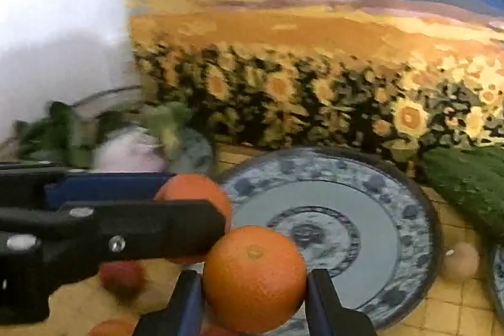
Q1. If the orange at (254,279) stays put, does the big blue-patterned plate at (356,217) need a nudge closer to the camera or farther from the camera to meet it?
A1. Closer

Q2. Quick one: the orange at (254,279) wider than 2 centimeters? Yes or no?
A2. Yes

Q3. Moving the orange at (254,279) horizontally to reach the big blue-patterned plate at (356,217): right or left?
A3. Right

